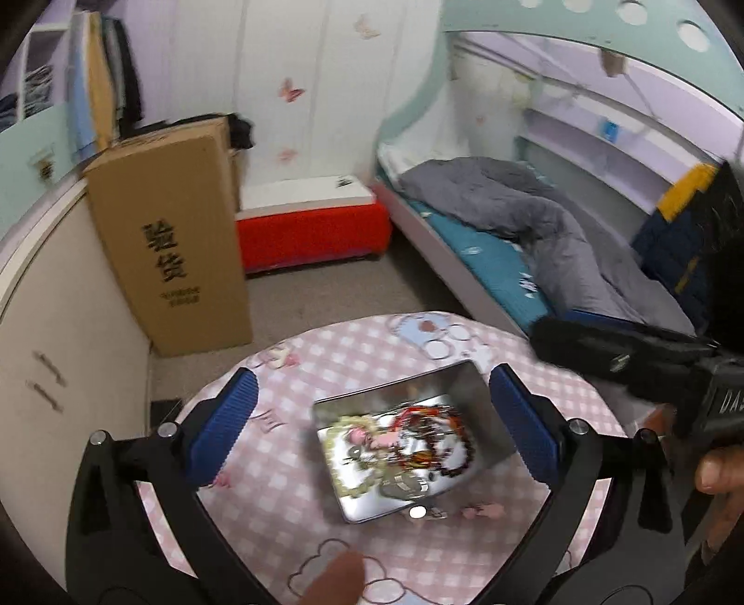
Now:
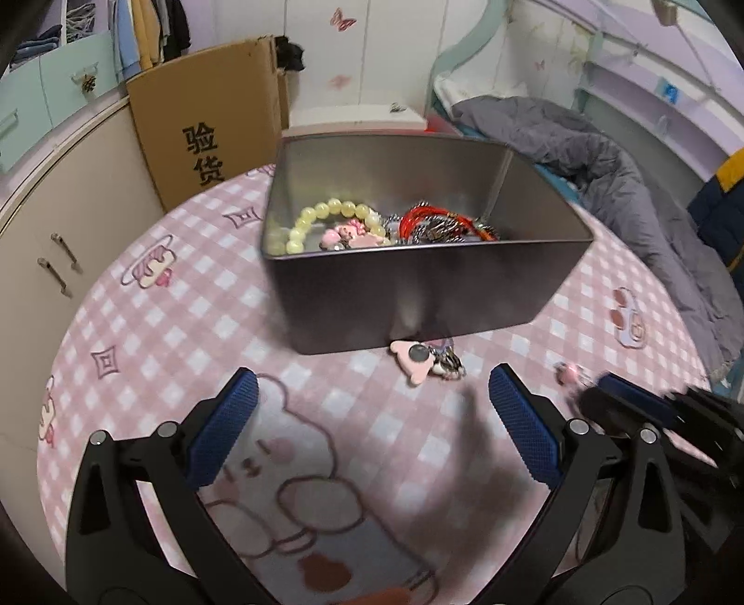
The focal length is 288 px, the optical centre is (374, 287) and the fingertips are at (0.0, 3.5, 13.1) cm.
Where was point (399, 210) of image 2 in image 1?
[385, 402]
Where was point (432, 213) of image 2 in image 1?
[412, 414]
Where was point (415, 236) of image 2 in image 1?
[403, 431]
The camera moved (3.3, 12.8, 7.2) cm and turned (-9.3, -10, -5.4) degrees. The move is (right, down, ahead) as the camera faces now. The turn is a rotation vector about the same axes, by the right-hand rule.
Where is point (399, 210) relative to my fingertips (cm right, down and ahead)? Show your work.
Same point in image 1: (385, 402)
Lens distortion: too large to triangulate
Depth: about 19.1 cm
Right of the camera = (x - centre x) * depth / focal length = (399 - 374) * 19.1 / 288 = 1.7 cm
Down from the camera = (y - centre y) * depth / focal length = (210 - 287) * 19.1 / 288 = -5.1 cm
From the fingertips = (right, down, depth) - fingertips = (1.7, -5.1, 19.1) - (0.0, 3.5, 13.1) = (1.7, -8.6, 6.0) cm
Between the fingers? no
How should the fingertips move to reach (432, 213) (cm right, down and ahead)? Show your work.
Same point in image 1: (412, 414)
Lens distortion: too large to triangulate
Depth: about 18.1 cm
Right of the camera: about 3.8 cm
Down from the camera: about -4.8 cm
From the fingertips = (right, down, depth) - fingertips = (3.8, -4.8, 18.1) - (0.0, 3.5, 13.1) = (3.8, -8.3, 5.0) cm
Between the fingers? no
